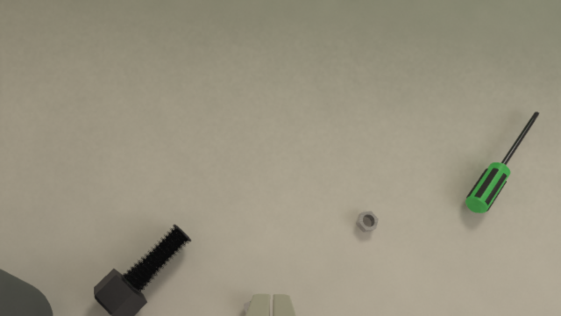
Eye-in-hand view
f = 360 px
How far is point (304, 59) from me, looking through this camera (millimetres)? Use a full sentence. The camera sees point (304, 59) at a depth of 310 mm.
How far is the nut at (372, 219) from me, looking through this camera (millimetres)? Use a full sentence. The camera sees the nut at (372, 219) at a depth of 257 mm.
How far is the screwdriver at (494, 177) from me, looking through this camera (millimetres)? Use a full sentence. The camera sees the screwdriver at (494, 177) at a depth of 270 mm.
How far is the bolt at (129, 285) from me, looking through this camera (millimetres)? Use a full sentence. The camera sees the bolt at (129, 285) at a depth of 205 mm.
